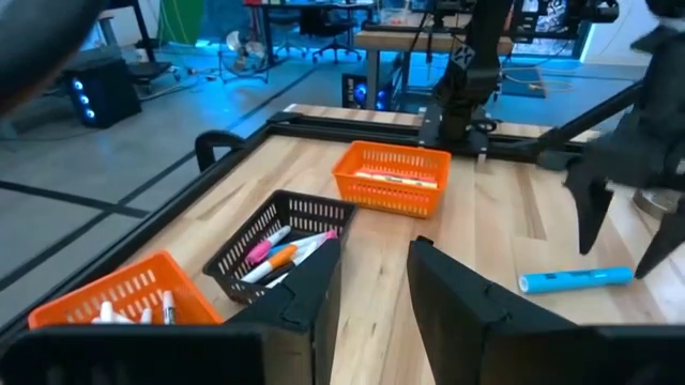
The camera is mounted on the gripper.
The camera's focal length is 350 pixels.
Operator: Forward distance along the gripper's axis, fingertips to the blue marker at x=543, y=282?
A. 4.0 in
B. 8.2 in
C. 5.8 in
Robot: B. 8.2 in
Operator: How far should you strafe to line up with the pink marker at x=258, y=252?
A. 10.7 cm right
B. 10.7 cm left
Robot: B. 10.7 cm left
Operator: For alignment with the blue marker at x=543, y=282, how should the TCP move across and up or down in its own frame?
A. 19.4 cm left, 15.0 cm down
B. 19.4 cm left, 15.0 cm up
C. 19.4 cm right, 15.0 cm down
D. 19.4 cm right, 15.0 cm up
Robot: C. 19.4 cm right, 15.0 cm down
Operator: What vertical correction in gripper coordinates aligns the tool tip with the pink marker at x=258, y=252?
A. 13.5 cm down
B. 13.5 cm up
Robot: A. 13.5 cm down
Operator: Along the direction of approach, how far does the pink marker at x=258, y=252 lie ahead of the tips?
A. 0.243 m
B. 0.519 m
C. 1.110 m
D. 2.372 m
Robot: A. 0.243 m
